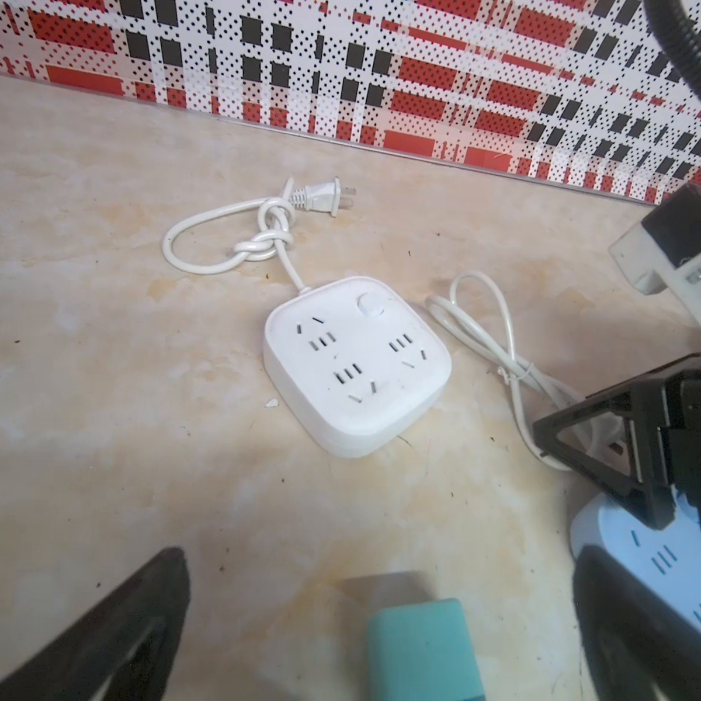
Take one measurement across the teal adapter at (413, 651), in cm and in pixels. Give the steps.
Physical span ≈ 4.3 cm
Edge pixels: (367, 653), (473, 649)
Span in pixels = √((473 - 367)² + (653 - 649)²) = 106 px
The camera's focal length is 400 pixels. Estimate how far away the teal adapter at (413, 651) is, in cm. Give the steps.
Depth = focal length · physical span / span in pixels = 400 · 4.3 / 106 = 16.2 cm
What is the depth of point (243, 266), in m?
0.296
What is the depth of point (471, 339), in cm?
30.2
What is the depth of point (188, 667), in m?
0.157
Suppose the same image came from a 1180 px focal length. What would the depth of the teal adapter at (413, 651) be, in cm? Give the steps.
Depth = focal length · physical span / span in pixels = 1180 · 4.3 / 106 = 47.9 cm
